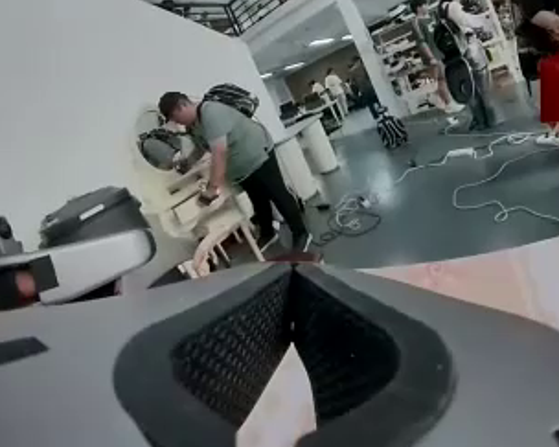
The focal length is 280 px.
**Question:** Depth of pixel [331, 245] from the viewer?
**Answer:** around 6.8 ft

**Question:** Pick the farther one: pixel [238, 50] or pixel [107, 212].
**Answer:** pixel [238, 50]

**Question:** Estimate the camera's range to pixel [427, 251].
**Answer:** around 5.0 ft

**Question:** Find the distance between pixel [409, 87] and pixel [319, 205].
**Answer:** around 11.1 ft

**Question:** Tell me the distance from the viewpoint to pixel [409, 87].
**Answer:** around 14.2 ft

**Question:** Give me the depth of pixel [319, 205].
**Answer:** around 9.0 ft

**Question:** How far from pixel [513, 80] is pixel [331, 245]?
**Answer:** around 12.7 ft

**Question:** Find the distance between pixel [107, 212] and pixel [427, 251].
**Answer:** around 5.7 ft

